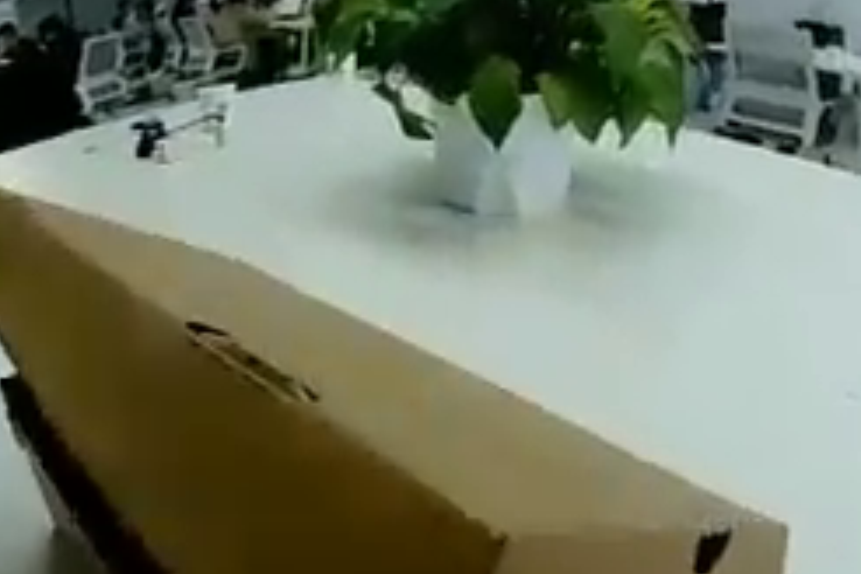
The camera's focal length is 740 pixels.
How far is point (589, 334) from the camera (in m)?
0.51
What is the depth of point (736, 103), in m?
3.06
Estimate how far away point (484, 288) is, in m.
0.58
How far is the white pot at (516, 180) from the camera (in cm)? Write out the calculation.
Actual span ≈ 13.5 cm
Opposite edges: (435, 164), (568, 155)
Span in pixels = √((568 - 435)² + (164 - 155)²) = 133 px
Distance from the camera = focal length × actual span / span in pixels = 740 × 13.5 / 133 = 75.1 cm
